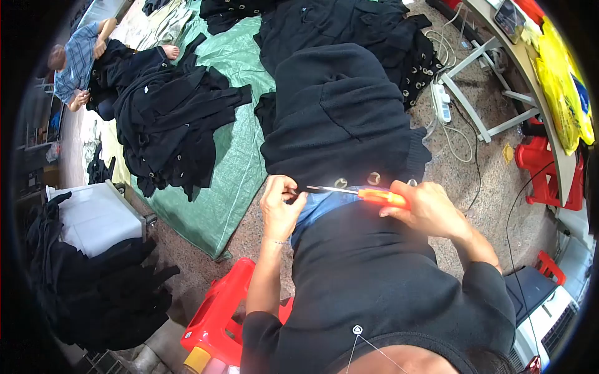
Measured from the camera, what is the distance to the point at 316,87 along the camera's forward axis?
30.6 cm

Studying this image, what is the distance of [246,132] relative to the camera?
0.762m

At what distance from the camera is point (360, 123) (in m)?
0.316

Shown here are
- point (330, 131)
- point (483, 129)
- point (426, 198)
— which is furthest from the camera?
point (483, 129)

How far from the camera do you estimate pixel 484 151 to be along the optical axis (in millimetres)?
611

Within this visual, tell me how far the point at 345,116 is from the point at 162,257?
136.9 centimetres

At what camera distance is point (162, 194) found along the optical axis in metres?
0.866

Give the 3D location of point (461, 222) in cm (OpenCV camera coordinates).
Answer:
(22.4, 4.7, 21.3)

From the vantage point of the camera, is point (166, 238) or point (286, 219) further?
point (166, 238)

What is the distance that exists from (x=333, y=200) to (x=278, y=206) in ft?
0.360

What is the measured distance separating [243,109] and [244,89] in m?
0.091

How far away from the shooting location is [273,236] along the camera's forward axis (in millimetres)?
343

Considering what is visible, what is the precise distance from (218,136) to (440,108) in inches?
37.89

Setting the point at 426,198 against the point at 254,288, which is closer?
the point at 426,198

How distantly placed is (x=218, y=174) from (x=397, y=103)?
771 mm

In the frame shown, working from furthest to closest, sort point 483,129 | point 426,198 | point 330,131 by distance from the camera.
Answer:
point 483,129
point 330,131
point 426,198

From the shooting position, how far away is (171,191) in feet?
2.824

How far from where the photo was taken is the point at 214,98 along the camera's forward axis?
65.8 cm

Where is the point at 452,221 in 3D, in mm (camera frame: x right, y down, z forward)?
(205, 44, 215)

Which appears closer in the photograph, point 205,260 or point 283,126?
point 283,126

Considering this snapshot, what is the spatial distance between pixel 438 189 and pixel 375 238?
133 mm

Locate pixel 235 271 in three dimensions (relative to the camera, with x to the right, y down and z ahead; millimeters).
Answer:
(-355, 391, 823)

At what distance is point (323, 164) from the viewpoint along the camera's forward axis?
0.354 m
